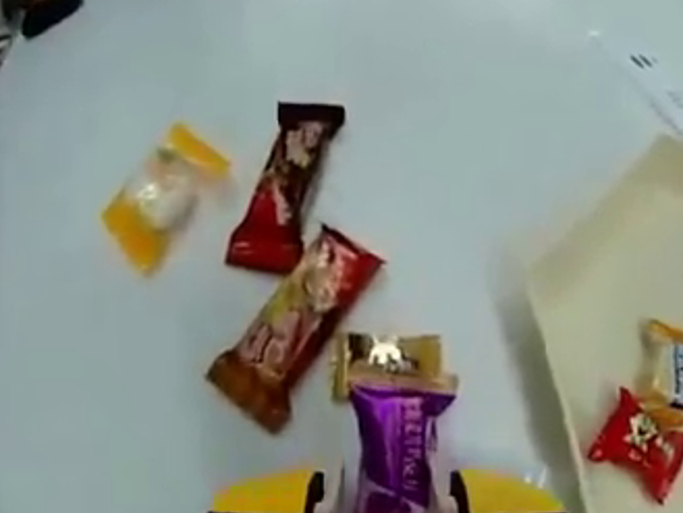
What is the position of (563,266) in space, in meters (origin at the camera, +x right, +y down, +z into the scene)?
(0.092, 0.004, 0.167)

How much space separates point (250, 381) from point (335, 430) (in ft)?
0.125

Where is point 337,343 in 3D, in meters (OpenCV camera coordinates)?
(-0.002, 0.034, 0.171)

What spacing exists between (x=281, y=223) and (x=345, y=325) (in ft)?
0.177

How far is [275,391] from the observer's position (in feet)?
0.527

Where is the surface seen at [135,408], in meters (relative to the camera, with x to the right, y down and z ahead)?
(-0.093, 0.066, 0.173)

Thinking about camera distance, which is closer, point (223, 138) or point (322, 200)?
point (322, 200)

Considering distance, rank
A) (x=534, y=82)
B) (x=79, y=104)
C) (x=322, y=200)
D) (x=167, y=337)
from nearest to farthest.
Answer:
(x=167, y=337)
(x=322, y=200)
(x=534, y=82)
(x=79, y=104)

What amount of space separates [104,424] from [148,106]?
0.682 feet

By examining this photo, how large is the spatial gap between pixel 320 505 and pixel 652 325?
0.487ft

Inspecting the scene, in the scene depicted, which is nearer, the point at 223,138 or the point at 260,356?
the point at 260,356

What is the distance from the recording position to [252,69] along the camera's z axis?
274 millimetres

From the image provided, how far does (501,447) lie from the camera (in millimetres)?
145

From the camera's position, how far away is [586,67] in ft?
0.789

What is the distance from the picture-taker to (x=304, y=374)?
17.0 centimetres

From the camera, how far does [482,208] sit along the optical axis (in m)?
0.196

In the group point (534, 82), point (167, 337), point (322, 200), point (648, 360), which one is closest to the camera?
point (648, 360)

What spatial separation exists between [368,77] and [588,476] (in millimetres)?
239

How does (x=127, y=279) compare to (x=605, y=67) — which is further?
(x=605, y=67)

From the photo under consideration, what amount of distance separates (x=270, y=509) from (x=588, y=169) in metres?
0.212

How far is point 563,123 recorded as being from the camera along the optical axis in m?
0.217

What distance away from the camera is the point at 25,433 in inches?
6.77

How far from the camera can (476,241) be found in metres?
0.189
